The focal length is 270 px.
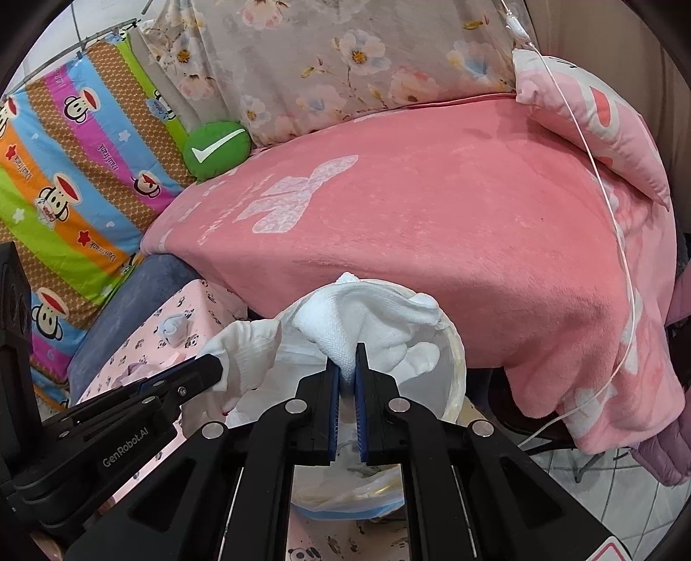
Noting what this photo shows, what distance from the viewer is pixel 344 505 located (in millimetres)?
158

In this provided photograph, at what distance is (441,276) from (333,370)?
7.75 inches

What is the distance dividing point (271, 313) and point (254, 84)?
928 mm

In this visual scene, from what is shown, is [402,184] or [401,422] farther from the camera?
[402,184]

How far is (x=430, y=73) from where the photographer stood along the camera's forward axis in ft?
1.838

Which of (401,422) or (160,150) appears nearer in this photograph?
(401,422)

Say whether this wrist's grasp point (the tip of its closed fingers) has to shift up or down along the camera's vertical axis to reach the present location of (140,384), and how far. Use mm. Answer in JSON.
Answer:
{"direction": "down", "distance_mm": 20}

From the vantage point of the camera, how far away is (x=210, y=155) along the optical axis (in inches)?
40.33

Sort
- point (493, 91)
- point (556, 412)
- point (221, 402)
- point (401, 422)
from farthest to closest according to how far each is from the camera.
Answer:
point (493, 91), point (556, 412), point (221, 402), point (401, 422)

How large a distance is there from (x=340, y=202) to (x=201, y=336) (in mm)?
314

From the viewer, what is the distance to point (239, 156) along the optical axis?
1077 millimetres

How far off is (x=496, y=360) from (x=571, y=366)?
0.355 feet

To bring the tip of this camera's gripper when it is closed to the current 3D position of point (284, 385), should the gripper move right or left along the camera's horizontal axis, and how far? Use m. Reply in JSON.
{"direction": "left", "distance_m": 0.041}

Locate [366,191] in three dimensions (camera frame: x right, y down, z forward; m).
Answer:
(0.031, -0.159, 0.409)

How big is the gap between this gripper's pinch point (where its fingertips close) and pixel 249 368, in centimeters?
7.2

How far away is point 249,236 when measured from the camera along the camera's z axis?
454 millimetres

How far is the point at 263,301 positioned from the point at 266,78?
0.873 m

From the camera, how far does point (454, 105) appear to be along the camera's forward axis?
23.24 inches

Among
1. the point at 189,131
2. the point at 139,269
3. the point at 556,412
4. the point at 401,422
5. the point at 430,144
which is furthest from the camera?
the point at 189,131

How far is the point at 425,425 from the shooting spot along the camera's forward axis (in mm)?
69

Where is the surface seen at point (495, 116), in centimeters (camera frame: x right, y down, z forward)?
(34.0, -40.0, 44.9)

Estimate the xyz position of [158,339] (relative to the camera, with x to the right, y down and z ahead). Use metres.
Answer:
(-0.380, 0.098, 0.436)

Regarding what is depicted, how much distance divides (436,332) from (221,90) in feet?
4.286

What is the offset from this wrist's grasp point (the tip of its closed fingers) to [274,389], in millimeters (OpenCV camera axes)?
(-48, 26, 30)

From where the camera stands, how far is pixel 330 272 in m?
0.361

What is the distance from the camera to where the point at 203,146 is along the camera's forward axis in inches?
39.57

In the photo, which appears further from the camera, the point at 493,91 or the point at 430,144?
the point at 493,91
